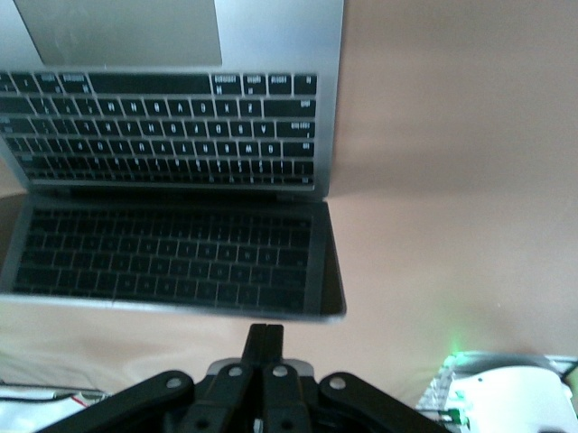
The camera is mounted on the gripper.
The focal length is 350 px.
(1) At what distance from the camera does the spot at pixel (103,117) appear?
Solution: about 28.6 centimetres
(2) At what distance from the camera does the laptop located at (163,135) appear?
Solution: about 29.5 centimetres
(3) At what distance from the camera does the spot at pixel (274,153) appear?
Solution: about 30.1 centimetres
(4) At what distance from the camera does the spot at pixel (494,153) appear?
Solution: about 30.1 centimetres
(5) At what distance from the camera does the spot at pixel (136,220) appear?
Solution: about 30.6 centimetres
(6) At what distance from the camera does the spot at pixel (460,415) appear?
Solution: about 61.5 centimetres
